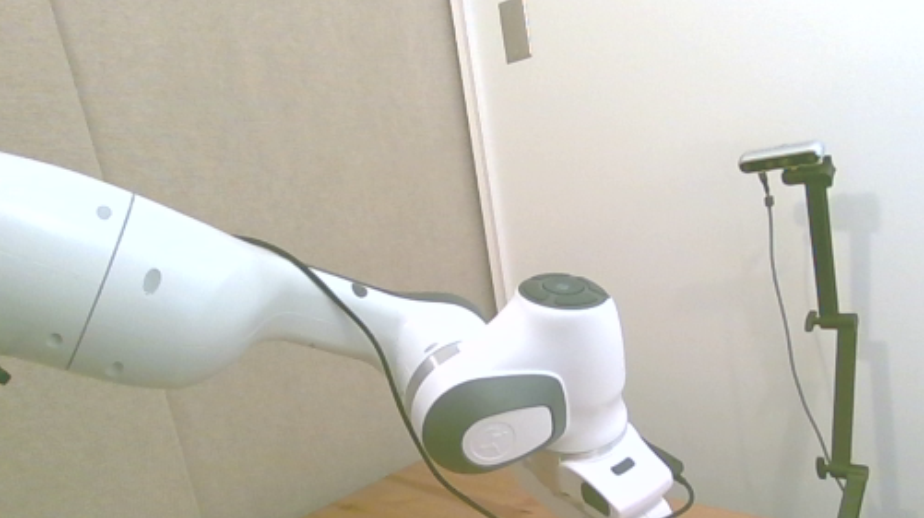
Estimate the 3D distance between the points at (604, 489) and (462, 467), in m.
0.117
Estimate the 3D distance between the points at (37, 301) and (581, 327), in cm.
32.7
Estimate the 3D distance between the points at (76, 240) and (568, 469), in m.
0.370
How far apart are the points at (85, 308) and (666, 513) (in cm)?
42.8
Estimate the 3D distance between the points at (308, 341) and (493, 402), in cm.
16.2
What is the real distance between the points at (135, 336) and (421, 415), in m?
0.196
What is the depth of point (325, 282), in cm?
55.4
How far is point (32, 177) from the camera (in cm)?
37.5
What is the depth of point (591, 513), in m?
0.645
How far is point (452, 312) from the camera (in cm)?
60.6
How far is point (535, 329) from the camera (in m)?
0.532
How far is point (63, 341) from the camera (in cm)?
38.6
